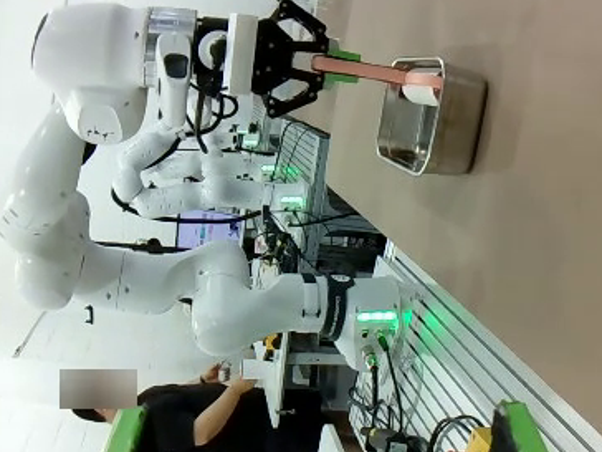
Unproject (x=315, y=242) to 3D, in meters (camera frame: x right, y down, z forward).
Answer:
(0.050, 0.058, 2.133)

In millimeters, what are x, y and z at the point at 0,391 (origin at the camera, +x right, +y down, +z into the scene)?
(-2237, 1186, 3937)

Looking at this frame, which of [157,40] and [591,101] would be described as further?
[157,40]

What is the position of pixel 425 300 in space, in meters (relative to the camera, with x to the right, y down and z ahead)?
(0.221, 0.131, 1.042)

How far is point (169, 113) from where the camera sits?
594mm

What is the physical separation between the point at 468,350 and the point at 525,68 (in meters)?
0.479

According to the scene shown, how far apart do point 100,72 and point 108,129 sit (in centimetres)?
8.0

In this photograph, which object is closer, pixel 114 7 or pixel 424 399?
pixel 114 7

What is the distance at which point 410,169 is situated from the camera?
2.168 ft

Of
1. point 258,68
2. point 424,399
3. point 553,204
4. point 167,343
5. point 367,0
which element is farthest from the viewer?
point 167,343

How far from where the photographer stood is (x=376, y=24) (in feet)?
3.347

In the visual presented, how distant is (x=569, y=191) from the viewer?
1.470 ft

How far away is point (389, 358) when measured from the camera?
1.087m

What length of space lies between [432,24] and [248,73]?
0.345 metres

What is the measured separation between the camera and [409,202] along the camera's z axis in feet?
2.591

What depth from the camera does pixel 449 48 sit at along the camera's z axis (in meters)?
0.707

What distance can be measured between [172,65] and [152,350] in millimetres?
4224

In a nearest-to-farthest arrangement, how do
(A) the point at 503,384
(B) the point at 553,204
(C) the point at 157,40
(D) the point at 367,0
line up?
(B) the point at 553,204 → (C) the point at 157,40 → (A) the point at 503,384 → (D) the point at 367,0

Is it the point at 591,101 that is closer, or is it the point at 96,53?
the point at 591,101

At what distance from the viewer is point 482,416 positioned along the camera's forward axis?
80.3cm

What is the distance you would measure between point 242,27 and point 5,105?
415.4 cm

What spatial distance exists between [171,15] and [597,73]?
413mm

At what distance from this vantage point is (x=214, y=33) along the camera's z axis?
57.0cm
